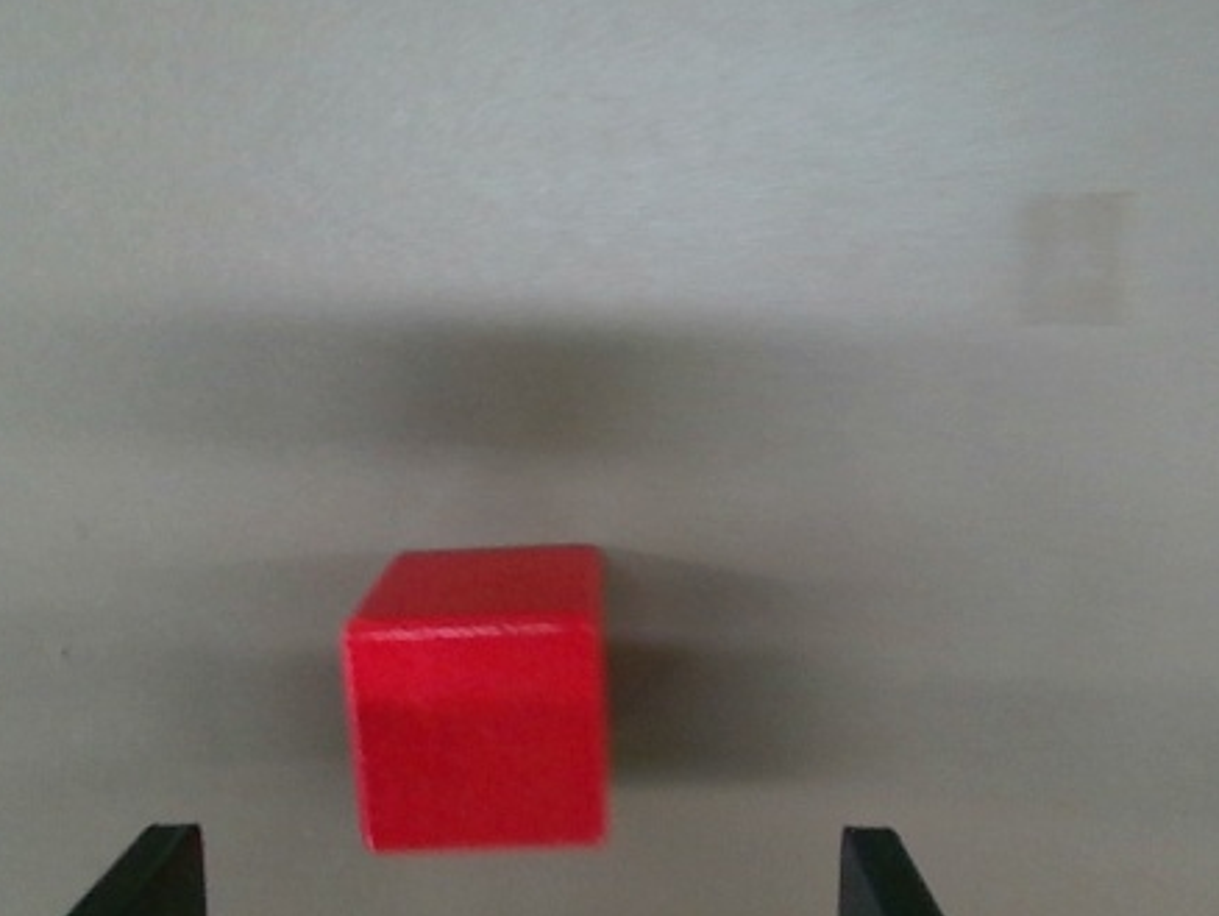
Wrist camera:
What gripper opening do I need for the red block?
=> 4.8 centimetres.
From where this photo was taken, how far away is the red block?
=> 20.0 centimetres.
